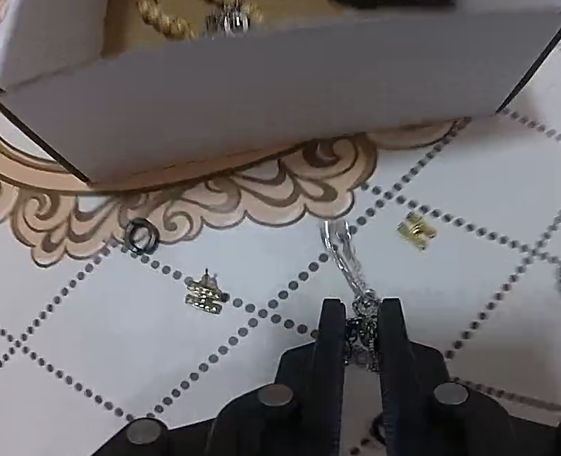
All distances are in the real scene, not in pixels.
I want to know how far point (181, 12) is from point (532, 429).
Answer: 0.201 m
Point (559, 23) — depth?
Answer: 0.099 m
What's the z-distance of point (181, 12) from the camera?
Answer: 0.177 m
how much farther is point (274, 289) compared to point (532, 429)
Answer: 0.081 m
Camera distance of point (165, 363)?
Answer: 0.143 m
